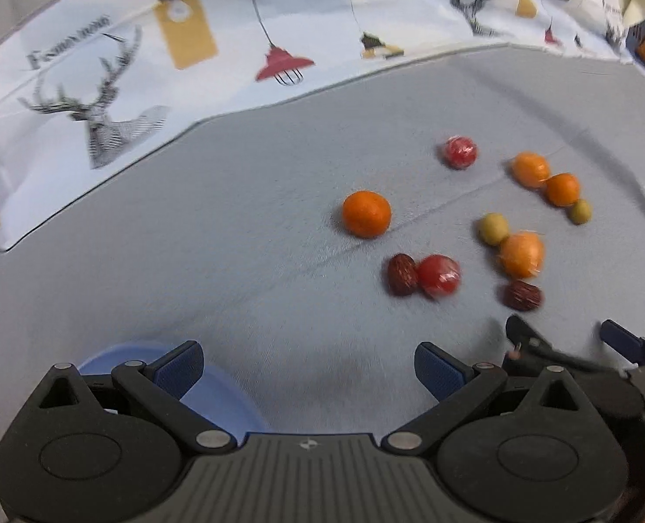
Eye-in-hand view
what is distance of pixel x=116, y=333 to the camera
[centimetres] 22.2 centimetres
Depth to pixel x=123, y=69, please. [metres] 0.311 metres
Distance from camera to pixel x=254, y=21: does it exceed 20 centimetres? yep
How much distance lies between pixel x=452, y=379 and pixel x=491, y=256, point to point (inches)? 6.7 inches
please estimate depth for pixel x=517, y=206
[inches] 10.2 inches
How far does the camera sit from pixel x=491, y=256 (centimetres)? 23.8 centimetres
